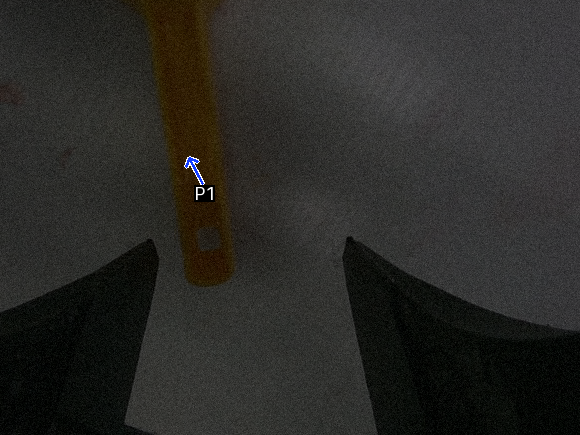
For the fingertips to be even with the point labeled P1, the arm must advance 42 mm.
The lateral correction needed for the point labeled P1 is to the left.
